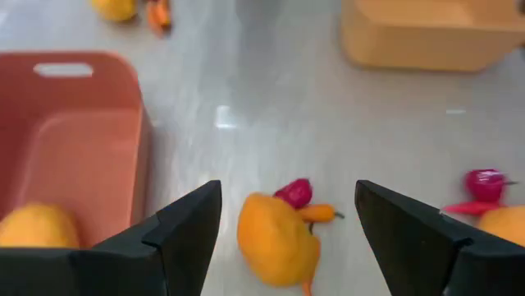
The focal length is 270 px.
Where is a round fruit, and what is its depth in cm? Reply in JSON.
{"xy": [276, 240], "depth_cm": 19.1}
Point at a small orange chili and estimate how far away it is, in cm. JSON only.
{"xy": [320, 214], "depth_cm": 24.0}
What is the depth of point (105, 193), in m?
0.246
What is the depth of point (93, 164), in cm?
25.7
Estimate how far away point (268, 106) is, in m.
0.295
